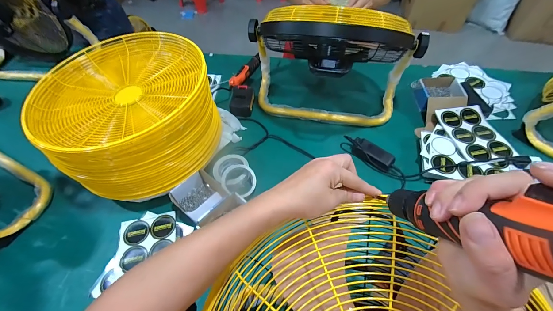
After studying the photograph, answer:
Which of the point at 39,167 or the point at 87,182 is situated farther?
the point at 39,167

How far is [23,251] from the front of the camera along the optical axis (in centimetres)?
67.0

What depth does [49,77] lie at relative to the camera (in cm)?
66.4

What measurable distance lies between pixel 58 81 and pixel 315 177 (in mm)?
757

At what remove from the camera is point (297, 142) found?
2.793 feet

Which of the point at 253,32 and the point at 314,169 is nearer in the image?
the point at 314,169

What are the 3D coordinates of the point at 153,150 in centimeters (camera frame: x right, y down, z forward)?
(-29.0, -1.2, 59.8)

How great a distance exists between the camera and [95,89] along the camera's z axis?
0.66m

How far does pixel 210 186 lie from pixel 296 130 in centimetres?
34.2

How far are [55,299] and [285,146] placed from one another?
71.8 centimetres

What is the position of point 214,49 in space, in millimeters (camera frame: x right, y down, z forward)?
(-602, -1033, 2464)

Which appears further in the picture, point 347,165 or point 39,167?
point 39,167

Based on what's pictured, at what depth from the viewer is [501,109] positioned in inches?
35.34

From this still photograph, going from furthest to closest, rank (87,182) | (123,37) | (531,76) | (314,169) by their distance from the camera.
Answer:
(531,76)
(123,37)
(87,182)
(314,169)

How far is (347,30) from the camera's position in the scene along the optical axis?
0.68 metres

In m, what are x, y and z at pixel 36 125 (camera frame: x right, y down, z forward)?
(-0.557, -0.070, 0.587)

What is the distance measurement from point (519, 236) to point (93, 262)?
834mm

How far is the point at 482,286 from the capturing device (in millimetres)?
163

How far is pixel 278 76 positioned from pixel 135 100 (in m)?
0.56

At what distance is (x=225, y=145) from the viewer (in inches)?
32.14

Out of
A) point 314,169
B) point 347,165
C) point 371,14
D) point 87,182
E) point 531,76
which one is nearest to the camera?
point 314,169

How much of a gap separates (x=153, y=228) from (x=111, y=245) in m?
0.11

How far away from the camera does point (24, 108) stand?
1.954 feet
